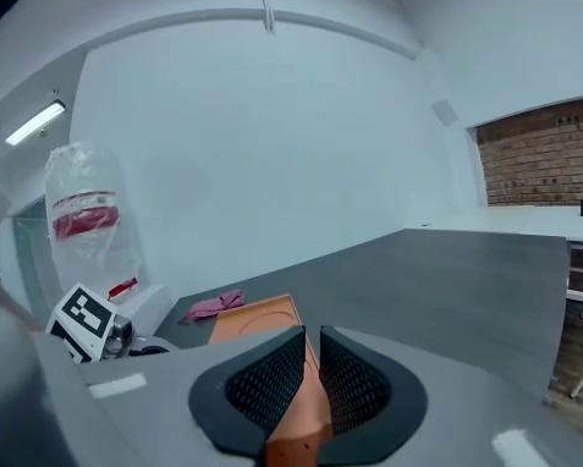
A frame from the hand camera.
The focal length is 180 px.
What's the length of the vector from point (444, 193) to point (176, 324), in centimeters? Close to 160.4 cm.
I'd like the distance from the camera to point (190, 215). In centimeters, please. Estimated at 68.8 cm.
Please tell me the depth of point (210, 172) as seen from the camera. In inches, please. Depth: 27.4 in.
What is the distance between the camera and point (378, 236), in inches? It's 35.2 in away.
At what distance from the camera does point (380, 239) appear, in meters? About 0.849 m.
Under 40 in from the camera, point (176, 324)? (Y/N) Y
